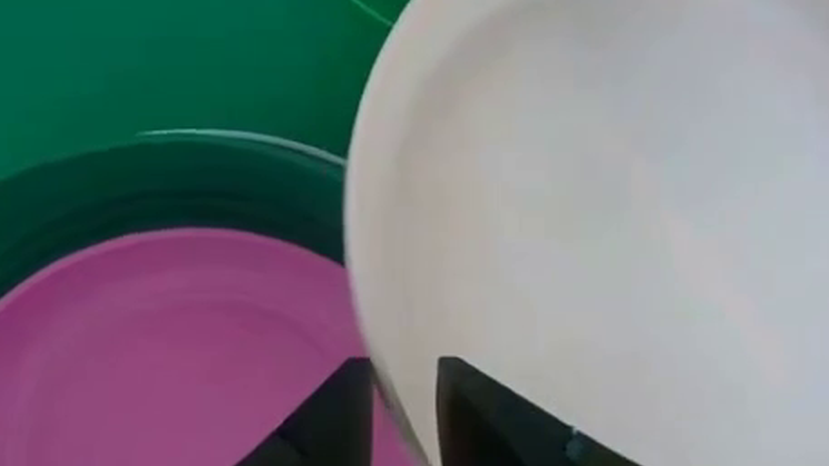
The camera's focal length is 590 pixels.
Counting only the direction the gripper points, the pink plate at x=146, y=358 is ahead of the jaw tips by 99 millimeters.
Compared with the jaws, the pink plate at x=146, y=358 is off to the left.
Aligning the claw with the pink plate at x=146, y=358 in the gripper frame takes 85 millimeters to the left and 49 millimeters down.
